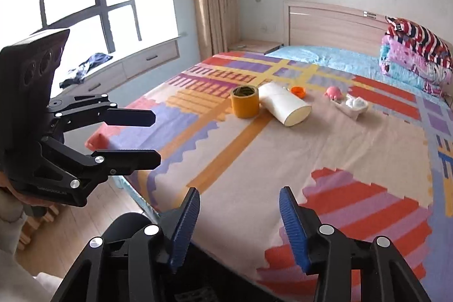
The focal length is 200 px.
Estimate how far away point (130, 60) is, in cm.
125.9
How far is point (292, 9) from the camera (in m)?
1.643
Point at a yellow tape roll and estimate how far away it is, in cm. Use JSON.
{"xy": [245, 102], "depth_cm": 31.0}
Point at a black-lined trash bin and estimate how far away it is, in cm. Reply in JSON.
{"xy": [205, 298], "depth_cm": 32.3}
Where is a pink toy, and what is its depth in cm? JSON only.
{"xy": [333, 93], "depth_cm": 34.3}
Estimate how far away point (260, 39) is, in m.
2.102
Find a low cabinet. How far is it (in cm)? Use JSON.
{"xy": [141, 61], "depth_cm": 135.0}
